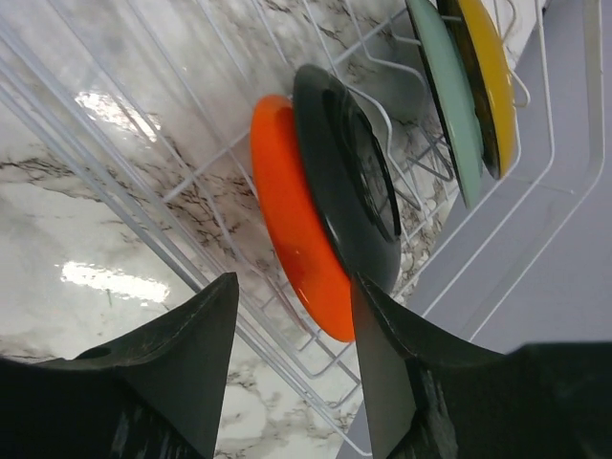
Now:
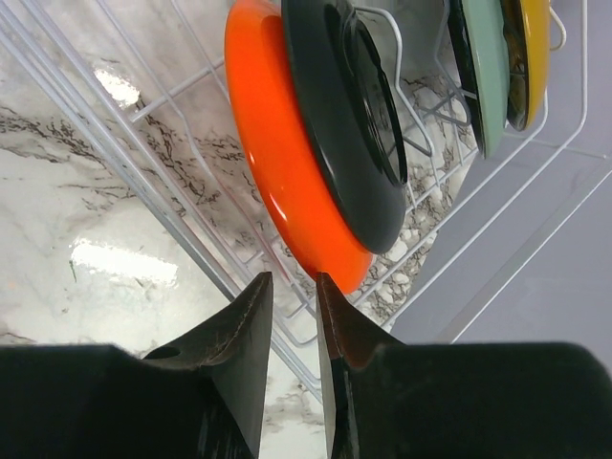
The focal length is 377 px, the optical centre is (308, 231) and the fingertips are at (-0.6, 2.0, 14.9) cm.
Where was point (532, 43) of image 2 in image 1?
[496, 112]
